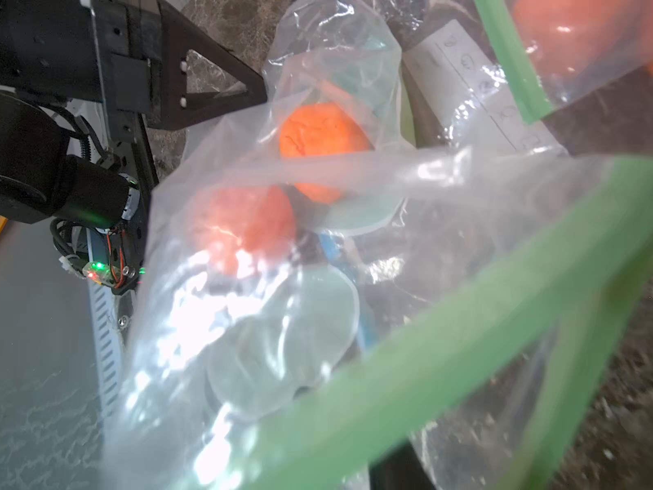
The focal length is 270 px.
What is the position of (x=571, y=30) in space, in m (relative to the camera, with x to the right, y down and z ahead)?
(0.118, -0.096, 0.126)

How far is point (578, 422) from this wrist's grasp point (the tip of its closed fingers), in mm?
141

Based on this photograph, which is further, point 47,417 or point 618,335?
point 47,417

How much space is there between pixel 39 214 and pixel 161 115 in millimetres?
182

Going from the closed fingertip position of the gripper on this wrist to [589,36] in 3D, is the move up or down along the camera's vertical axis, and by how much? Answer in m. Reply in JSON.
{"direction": "up", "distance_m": 0.141}

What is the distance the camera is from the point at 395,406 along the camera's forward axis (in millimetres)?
91

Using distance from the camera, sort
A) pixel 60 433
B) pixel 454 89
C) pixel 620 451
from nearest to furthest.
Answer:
pixel 620 451 → pixel 454 89 → pixel 60 433

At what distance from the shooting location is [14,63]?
0.148 meters

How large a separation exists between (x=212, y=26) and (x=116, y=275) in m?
0.318

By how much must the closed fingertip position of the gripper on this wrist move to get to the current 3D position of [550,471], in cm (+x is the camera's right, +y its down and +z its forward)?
(11.3, 6.1, 4.4)

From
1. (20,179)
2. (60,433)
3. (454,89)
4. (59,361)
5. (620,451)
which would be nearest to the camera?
(620,451)

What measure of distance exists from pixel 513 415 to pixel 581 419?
32 mm

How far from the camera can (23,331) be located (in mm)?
382

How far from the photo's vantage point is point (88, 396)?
0.300 meters

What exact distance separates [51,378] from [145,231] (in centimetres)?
19.8

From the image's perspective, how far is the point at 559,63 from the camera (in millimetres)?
127

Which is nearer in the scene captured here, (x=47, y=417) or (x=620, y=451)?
(x=620, y=451)

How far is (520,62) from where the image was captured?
0.447ft

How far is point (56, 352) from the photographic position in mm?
341

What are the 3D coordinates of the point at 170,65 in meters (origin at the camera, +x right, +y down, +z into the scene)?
(-0.098, -0.105, 0.176)

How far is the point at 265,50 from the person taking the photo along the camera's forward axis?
0.314m

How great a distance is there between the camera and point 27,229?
44.3 cm

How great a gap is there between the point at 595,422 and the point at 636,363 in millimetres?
36

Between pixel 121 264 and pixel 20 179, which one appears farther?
pixel 121 264

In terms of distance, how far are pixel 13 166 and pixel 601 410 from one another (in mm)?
432

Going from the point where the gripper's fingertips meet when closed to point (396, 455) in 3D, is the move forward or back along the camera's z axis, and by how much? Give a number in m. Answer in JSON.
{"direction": "back", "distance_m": 0.028}

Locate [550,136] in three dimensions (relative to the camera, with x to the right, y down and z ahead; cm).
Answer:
(14.8, -6.7, 17.3)
